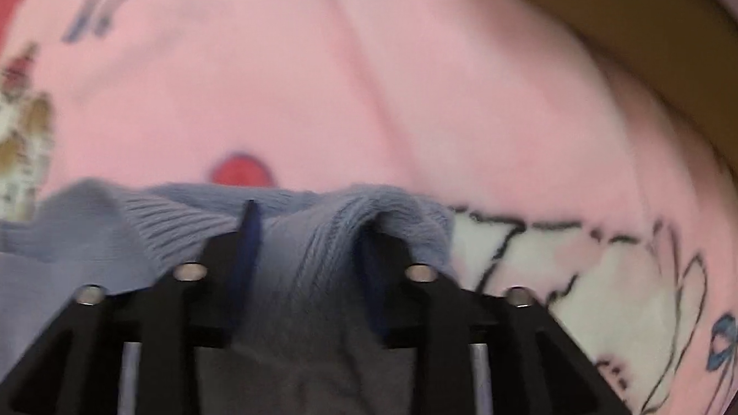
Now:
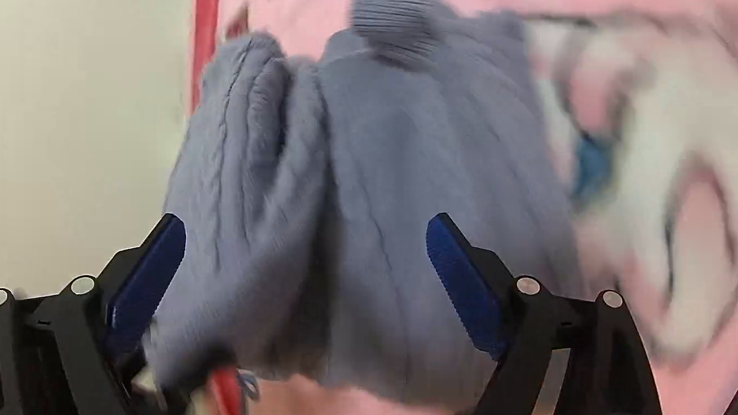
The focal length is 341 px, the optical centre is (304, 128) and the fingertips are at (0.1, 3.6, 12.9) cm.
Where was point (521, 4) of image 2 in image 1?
[438, 187]
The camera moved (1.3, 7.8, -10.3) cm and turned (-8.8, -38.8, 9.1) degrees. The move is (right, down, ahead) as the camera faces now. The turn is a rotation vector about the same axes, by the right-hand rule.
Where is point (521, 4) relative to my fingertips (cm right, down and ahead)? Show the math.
Same point in image 1: (438, 187)
Lens distortion: too large to triangulate
Depth by eye ≈ 19.2 cm
Right of the camera ≈ 15.2 cm
Down from the camera ≈ -8.7 cm
Offset = (right, down, depth) - fingertips = (15.2, -8.7, 19.2) - (0.1, 3.6, 12.9) = (15.1, -12.3, 6.3) cm
Would the fingertips close on that exact spot? no
